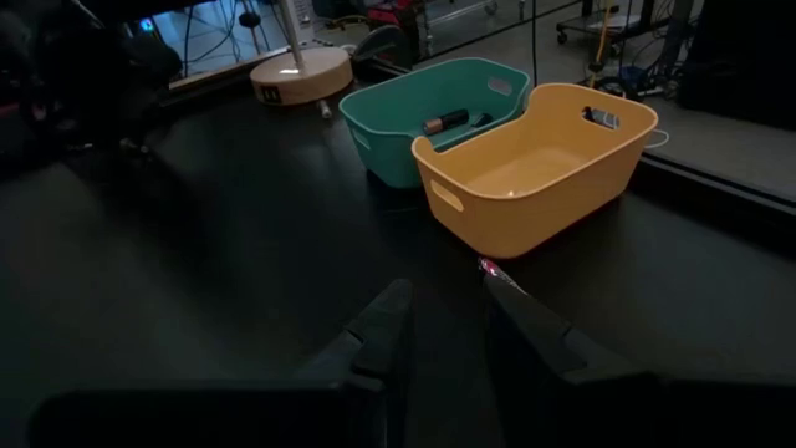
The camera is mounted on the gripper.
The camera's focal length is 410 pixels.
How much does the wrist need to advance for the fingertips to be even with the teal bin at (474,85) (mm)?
334 millimetres
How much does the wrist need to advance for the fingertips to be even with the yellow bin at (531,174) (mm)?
232 millimetres
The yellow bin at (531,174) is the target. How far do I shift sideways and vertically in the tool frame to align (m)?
0.097 metres right; 0.023 metres down
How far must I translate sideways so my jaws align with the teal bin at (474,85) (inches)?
2.5 inches right
